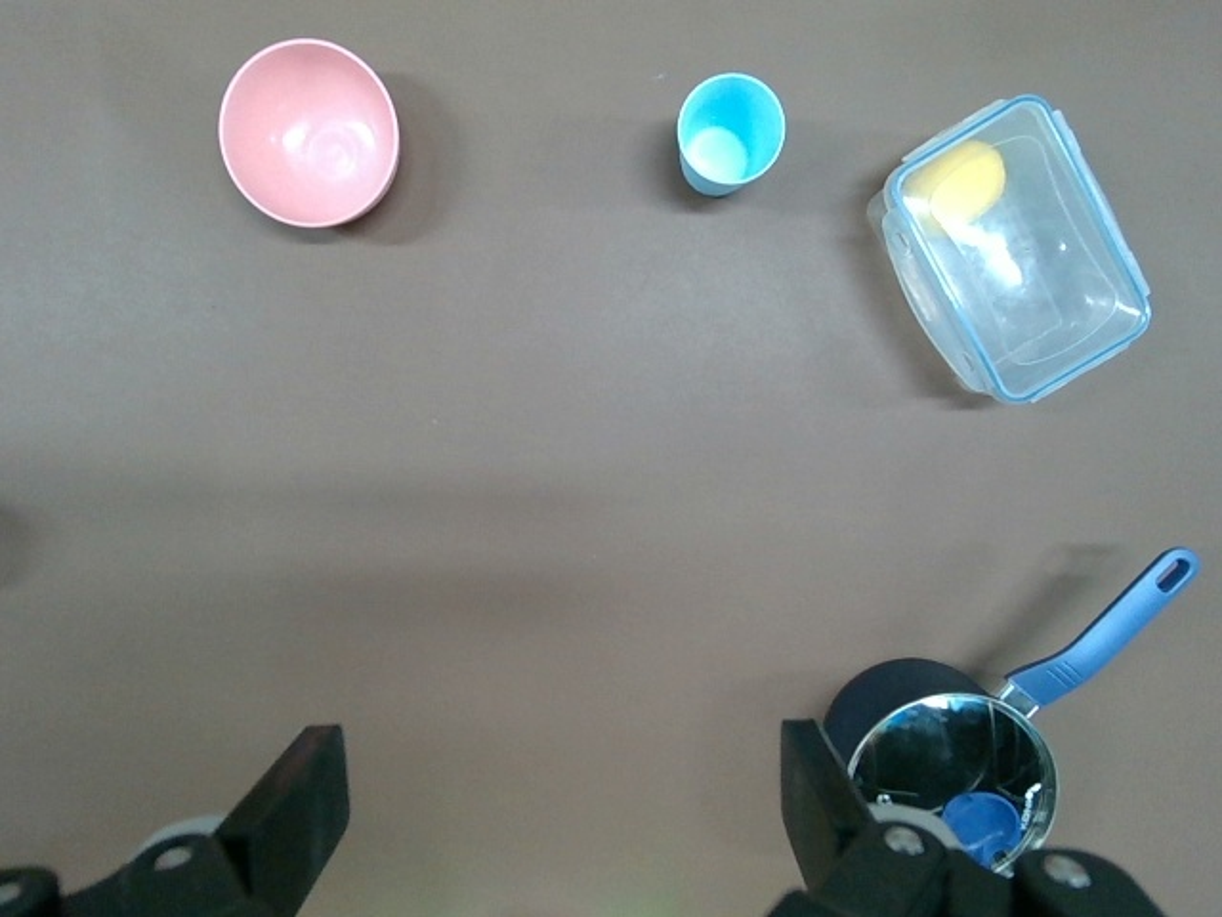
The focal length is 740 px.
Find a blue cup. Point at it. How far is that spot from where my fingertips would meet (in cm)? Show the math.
Where the fingertips would meet: at (566, 730), depth ≈ 16.4 cm
Blue cup: at (732, 119), depth ≈ 57.2 cm
Ahead = object depth - fingertip depth = 57.2 - 16.4 = 40.8 cm
Right of the fingertips ≈ 10.2 cm
Down from the fingertips ≈ -32.6 cm
Total distance = √(ahead² + right² + down²) = √(40.8² + 10.2² + (-32.6)²) = 53.2 cm
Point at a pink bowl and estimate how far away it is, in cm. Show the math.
Pixel: (308, 113)
Opposite edges: (309, 39), (309, 226)
Apparent size = 226 - 39 = 187 px
True size ≈ 13.5 cm
Depth = focal length · true size / apparent size = 740 · 13.5 / 187 = 53.4 cm
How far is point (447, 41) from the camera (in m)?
0.59
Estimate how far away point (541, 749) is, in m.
0.66
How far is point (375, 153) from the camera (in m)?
0.58
